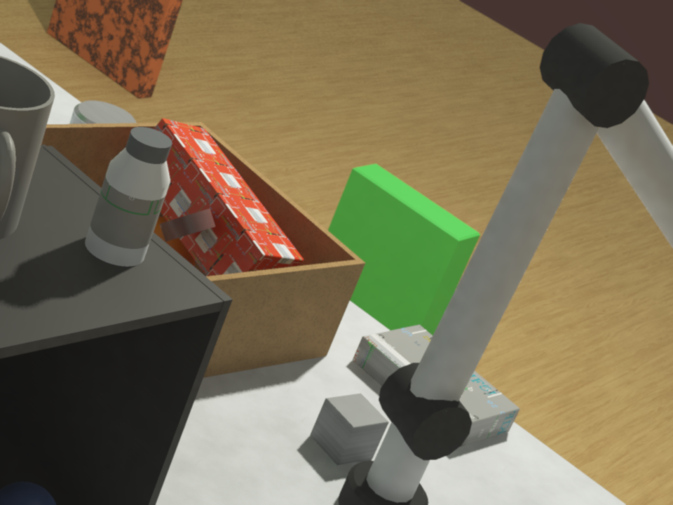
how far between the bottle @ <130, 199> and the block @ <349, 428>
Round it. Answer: The segment joining the bottle @ <130, 199> and the block @ <349, 428> has a length of 0.4m.
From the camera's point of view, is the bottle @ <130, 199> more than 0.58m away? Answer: yes
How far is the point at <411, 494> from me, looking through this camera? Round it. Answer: From the viewpoint of this photo, the point at <411, 494> is 1.3m away.
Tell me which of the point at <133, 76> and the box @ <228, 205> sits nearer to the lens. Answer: Of the box @ <228, 205> and the point at <133, 76>, the one nearer the lens is the box @ <228, 205>.
